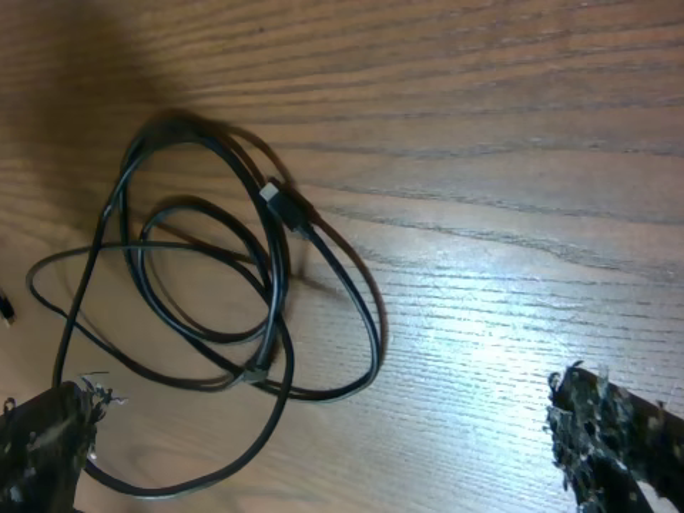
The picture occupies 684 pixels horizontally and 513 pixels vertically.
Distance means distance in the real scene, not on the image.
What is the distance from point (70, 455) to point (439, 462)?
21.8 centimetres

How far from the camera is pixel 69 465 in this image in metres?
0.08

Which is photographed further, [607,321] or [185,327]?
[185,327]

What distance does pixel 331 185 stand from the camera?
8.66 inches

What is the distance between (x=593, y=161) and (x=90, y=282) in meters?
0.33

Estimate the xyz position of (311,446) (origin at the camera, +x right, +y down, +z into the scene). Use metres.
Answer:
(-0.020, 0.124, 0.301)

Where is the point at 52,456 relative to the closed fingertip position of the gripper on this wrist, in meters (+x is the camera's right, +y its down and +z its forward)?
(-0.045, 0.002, -0.016)

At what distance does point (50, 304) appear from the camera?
371mm

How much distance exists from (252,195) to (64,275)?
211 mm

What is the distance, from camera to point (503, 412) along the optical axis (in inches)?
9.05

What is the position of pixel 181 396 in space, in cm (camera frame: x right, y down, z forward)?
(-12.2, 10.6, 34.3)

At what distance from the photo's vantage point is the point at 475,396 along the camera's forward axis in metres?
0.23

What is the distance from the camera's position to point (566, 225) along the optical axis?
18.5cm

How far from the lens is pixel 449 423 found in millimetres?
247

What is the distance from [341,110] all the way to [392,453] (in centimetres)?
19.5

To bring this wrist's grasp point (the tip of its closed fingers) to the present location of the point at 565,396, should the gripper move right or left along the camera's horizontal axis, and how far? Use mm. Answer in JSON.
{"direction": "right", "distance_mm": 51}

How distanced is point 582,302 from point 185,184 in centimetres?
20.5

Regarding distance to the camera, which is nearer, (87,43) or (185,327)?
(87,43)

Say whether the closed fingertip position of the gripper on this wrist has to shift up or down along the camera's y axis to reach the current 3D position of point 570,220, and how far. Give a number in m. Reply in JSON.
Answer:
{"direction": "up", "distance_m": 0.048}

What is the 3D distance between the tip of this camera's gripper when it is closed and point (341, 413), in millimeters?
192

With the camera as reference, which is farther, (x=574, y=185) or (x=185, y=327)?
(x=185, y=327)

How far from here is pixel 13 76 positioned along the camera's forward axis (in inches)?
11.12

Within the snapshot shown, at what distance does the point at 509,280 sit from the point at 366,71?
0.11 m

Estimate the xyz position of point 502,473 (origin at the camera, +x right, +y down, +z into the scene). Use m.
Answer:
(0.082, 0.112, 0.245)

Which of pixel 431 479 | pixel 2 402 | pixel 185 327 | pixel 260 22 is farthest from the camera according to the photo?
pixel 2 402

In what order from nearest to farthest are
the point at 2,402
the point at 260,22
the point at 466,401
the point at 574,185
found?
the point at 574,185 → the point at 260,22 → the point at 466,401 → the point at 2,402

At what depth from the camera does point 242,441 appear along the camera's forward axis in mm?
331
